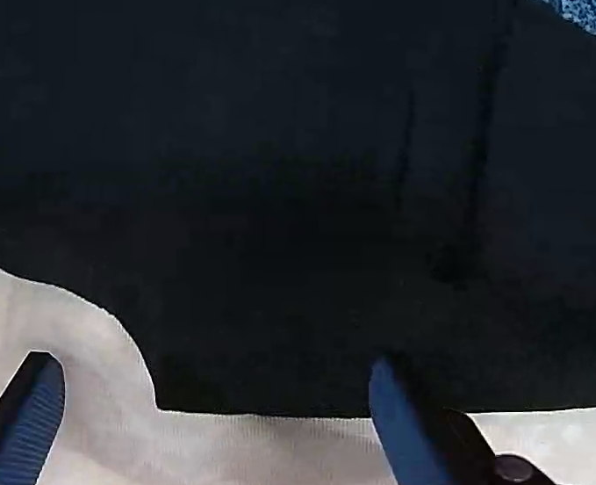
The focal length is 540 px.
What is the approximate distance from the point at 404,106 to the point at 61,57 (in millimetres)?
112

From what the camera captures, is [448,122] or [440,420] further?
[448,122]

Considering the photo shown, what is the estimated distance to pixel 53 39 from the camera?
160 mm

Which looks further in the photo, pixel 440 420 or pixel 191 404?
pixel 191 404

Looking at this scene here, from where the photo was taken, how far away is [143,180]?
6.14 inches

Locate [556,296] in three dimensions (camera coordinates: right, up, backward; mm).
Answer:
(80, -17, -152)

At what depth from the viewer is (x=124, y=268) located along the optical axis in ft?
0.517

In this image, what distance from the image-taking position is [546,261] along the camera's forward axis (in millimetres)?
152

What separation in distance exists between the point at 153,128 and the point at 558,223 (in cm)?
12.8

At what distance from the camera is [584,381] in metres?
0.153

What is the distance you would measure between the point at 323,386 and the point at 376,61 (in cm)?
9.9

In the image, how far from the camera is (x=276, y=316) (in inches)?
6.12

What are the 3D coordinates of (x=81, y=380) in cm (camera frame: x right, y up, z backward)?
(-7.1, -4.7, -16.6)

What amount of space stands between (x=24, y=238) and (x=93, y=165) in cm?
3.5

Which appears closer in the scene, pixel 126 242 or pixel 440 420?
pixel 440 420

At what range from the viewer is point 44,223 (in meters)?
0.158

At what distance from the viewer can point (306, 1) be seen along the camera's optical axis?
161mm

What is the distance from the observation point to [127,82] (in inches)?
6.25

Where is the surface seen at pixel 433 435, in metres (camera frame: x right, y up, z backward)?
(0.025, -0.034, -0.090)

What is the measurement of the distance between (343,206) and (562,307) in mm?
76

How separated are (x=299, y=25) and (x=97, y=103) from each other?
6.9 cm
